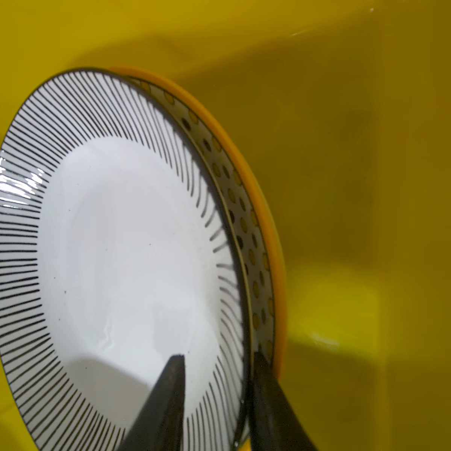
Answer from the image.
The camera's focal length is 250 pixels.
does the tool need to go right to center on the round white black-striped plate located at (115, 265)
Nope
Tell me the distance from the camera to the round white black-striped plate. [cm] Digits only.
15.6
